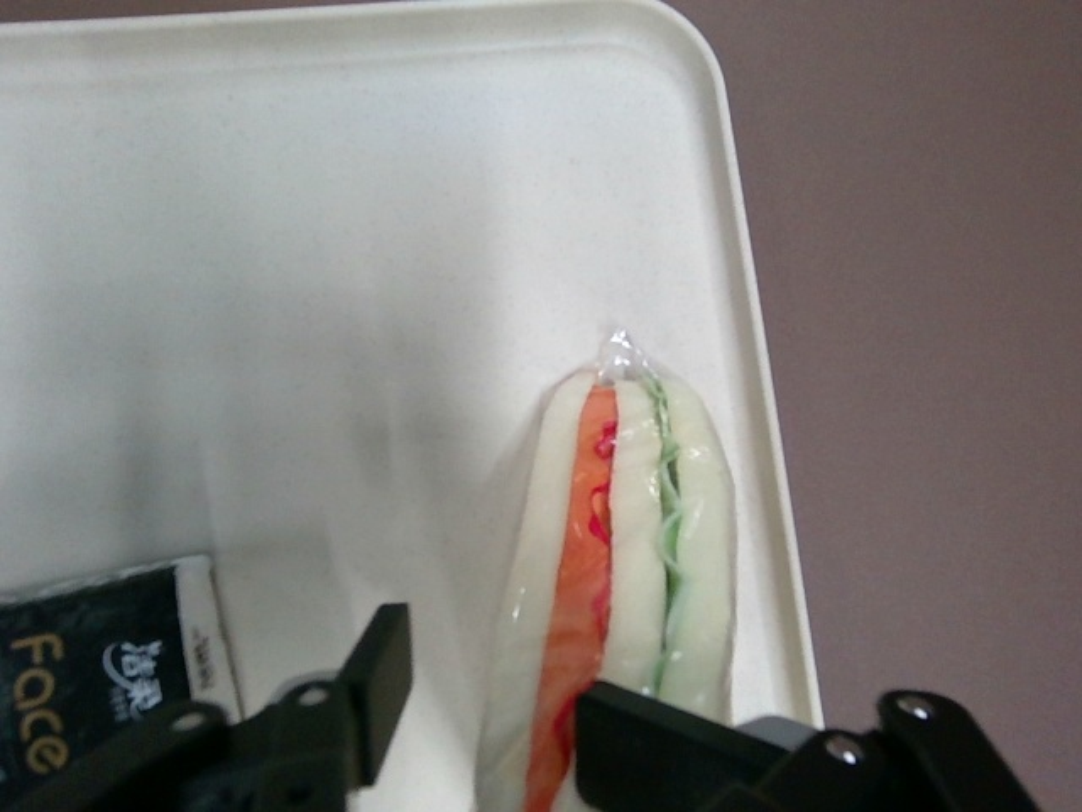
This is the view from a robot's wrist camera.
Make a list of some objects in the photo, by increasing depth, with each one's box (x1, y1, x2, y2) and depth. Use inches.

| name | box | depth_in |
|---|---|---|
| wrapped sandwich | [477, 333, 737, 812] | 5.9 |
| black tissue packet | [0, 557, 237, 809] | 6.0 |
| white plastic tray | [0, 0, 820, 812] | 7.6 |

